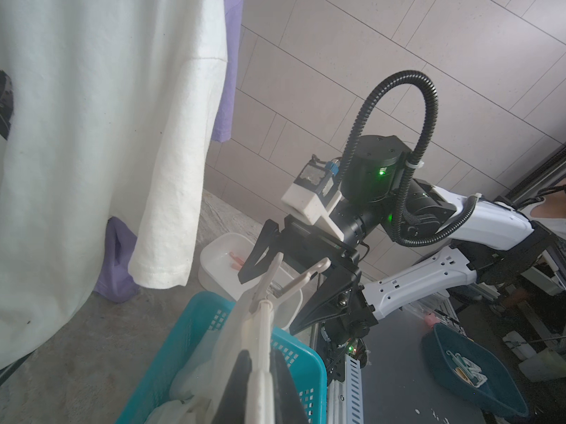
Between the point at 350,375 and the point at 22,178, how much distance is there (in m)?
0.637

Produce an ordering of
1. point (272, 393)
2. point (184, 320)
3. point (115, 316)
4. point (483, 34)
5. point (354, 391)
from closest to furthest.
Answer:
point (272, 393) < point (184, 320) < point (115, 316) < point (354, 391) < point (483, 34)

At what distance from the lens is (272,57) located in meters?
0.661

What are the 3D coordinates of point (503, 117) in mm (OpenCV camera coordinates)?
(531, -213, 642)

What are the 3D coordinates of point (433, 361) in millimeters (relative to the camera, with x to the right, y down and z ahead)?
(407, 385, 675)

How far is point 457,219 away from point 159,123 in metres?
0.382

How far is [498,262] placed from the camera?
441 mm

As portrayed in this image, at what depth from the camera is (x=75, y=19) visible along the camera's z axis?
151mm

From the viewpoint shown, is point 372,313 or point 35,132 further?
point 372,313

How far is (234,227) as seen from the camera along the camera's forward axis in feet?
2.363

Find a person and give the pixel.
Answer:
(556, 208)

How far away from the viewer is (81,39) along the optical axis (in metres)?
0.156

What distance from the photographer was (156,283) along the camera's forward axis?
217 mm

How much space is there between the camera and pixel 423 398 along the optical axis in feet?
1.964

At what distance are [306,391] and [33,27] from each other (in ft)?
1.696

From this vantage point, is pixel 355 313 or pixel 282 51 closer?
pixel 355 313

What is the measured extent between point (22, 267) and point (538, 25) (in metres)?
0.982

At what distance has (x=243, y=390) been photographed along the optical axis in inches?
2.69
